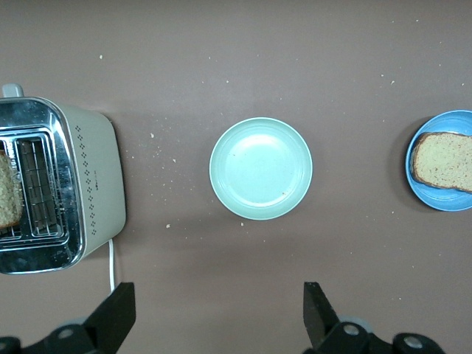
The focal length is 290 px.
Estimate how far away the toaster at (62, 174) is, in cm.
41.5
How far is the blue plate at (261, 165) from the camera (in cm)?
55.7
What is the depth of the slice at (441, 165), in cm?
56.9
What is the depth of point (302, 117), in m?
0.564
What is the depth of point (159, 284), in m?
0.597
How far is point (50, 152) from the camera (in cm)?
38.3
